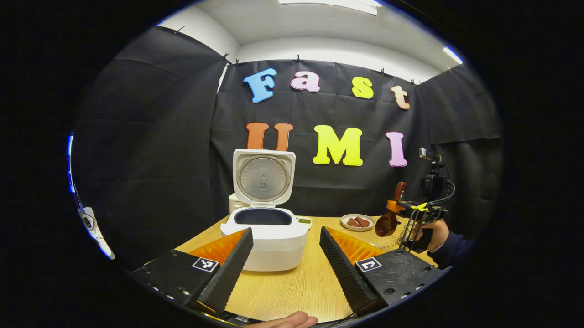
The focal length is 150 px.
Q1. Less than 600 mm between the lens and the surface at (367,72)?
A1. no

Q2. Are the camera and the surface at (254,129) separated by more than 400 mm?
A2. yes

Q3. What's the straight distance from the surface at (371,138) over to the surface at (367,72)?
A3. ~693 mm

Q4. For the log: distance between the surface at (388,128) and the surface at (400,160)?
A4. 268 mm

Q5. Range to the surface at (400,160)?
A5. Around 817 mm.

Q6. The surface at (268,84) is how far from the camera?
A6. It's roughly 900 mm from the lens.

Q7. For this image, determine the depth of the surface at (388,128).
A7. Roughly 844 mm.

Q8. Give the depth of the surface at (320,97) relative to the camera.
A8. I'd say 900 mm.

